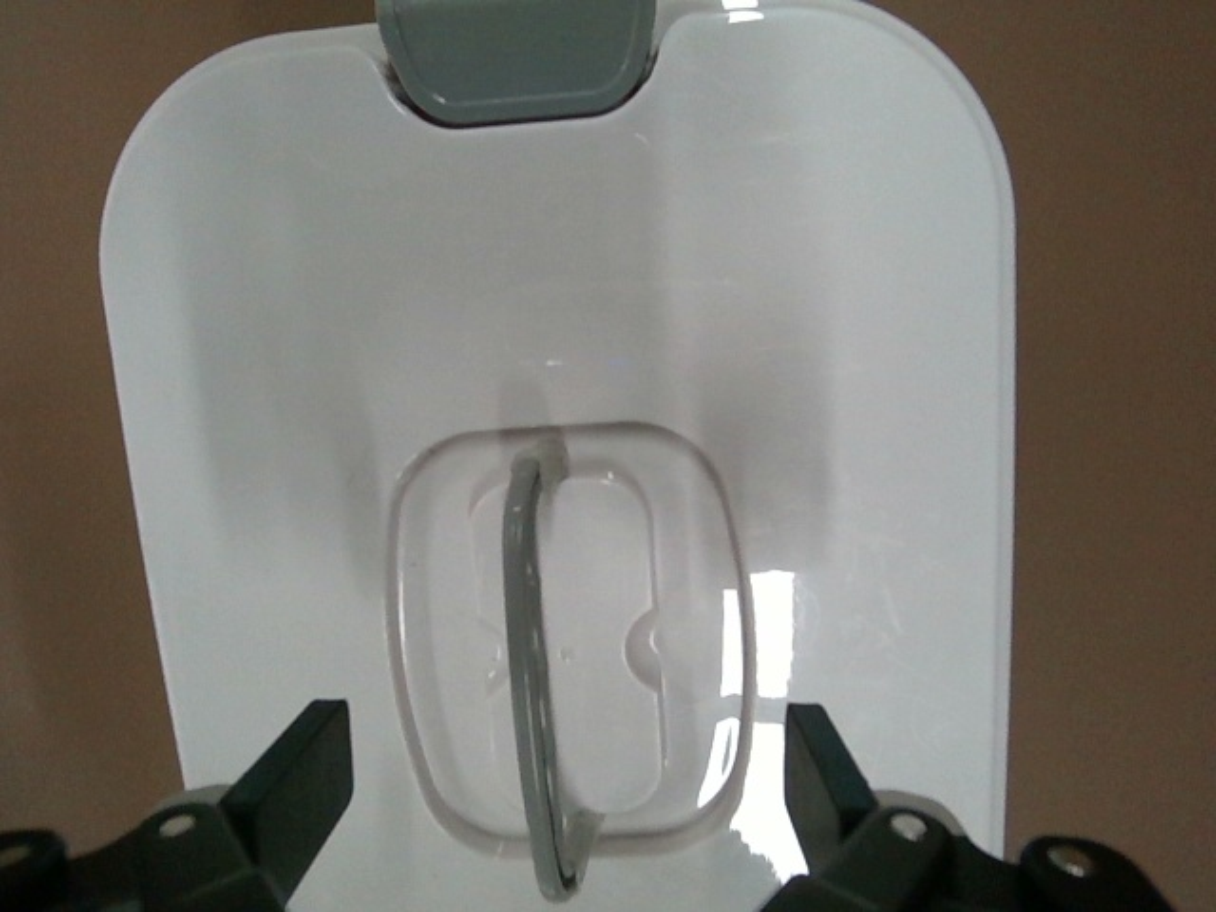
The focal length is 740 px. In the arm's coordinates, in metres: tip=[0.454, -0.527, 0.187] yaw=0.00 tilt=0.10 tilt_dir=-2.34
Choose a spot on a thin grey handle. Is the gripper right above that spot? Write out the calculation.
Thin grey handle: pixel (529, 648)
Spot straight below the gripper: (585, 669)
Offset right in the picture ≈ -0.013 m
Offset up in the picture ≈ 0.011 m
Picture right, in the arm's axes = (cos(yaw), sin(yaw)) = (cos(0.00), sin(0.00)) = (1.000, 0.000)
Picture up, in the arm's axes = (-sin(yaw), cos(yaw)) = (0.000, 1.000)
Move = offset right × picture right + offset up × picture up = -0.013 × (1.000, 0.000) + 0.011 × (0.000, 1.000) = (-0.013, 0.011) m
Target = tip + move = (0.454, -0.527) + (-0.013, 0.011) = (0.441, -0.516) m
Length of the move = √((-0.013)² + 0.011²) = 0.017 m
Lined up (within 0.02 m)? 0.017 < 0.02, so yes
